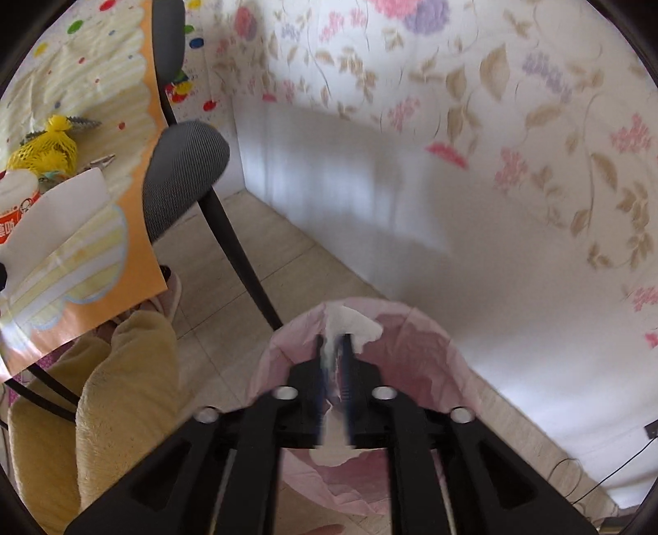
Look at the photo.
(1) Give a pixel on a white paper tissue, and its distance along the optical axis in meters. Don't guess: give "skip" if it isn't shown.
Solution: <349, 325>, 0.128 meters
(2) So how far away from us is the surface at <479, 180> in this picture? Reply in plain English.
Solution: That's 0.309 meters.
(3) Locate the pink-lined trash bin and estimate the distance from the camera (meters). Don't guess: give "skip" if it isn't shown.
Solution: <411, 329>, 0.316 meters
